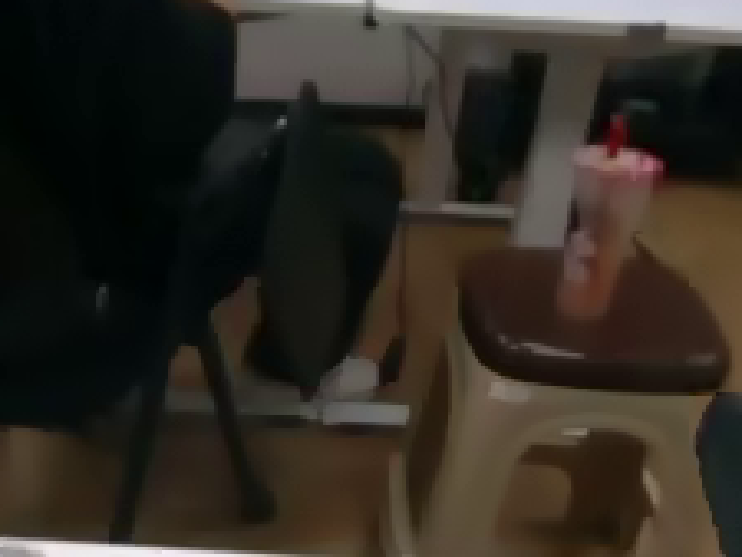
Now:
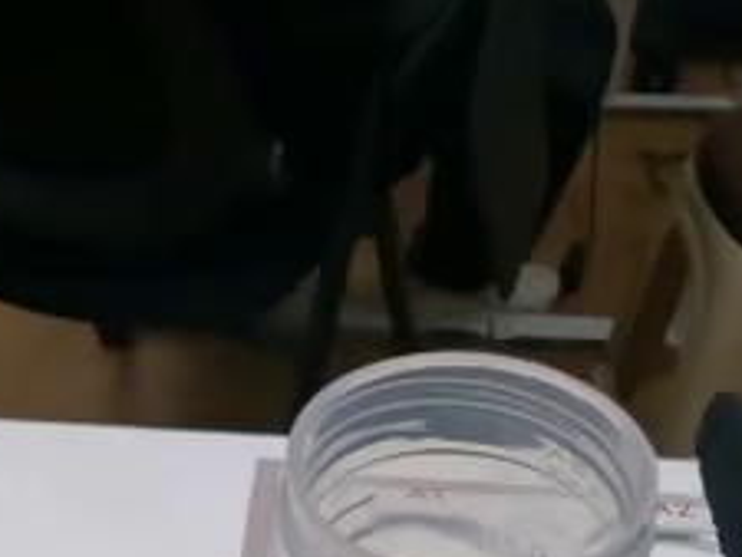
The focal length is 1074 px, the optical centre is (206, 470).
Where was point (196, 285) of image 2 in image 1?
[42, 390]
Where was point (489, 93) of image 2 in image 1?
[279, 241]
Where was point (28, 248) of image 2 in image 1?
out of view
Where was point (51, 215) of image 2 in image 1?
out of view
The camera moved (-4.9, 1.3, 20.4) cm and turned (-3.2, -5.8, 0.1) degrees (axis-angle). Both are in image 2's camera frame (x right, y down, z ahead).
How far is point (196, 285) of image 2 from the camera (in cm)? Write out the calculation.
In image 1: (42, 390)
Lens distortion: small
Without the rotation = (42, 390) rotated by (3.2, 5.8, -0.1) degrees = (151, 331)
Shift in y = 331 − 285 = 46 px
Pixels from centre = 331 − 470 = -139 px
Depth = (focal length × move down − pixels from centre × move ahead) ÷ shift = (1074 × 1.3 − (-139) × 20.4) ÷ 46 = (1396.2 − (-2835.6)) ÷ 46 = 4231.8 ÷ 46 = 92.0 cm
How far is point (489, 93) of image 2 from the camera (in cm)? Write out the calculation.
In image 1: (279, 241)
Lens distortion: small
Without the rotation = (279, 241) rotated by (3.2, 5.8, -0.1) degrees = (391, 174)
Shift in x = 391 − 489 = -98 px
Pixels from centre = 391 − 206 = 185 px
Depth = (focal length × move right − pixels from centre × move ahead) ÷ shift = (1074 × (-4.9) − 185 × 20.4) ÷ (-98) = (-5262.6 − 3774) ÷ (-98) = -9036.6 ÷ (-98) = 92.2 cm
